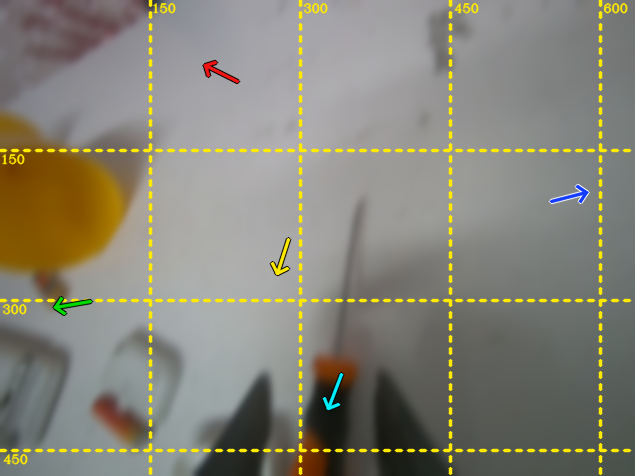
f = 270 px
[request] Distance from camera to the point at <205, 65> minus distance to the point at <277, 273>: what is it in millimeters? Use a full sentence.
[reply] How much farther the point at <205, 65> is than the point at <277, 273> from the camera: 95 mm.
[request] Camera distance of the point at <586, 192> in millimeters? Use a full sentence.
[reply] The distance between the lens and the point at <586, 192> is 107 mm.
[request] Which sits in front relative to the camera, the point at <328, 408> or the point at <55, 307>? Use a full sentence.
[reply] Comparing the point at <328, 408> with the point at <55, 307>, the nearer to the camera is the point at <328, 408>.
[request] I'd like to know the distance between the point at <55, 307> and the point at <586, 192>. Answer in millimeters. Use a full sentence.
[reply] As the crow flies, the point at <55, 307> to the point at <586, 192> is 340 mm.
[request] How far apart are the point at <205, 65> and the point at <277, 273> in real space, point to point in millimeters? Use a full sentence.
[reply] A straight line from the point at <205, 65> to the point at <277, 273> would be 208 mm long.
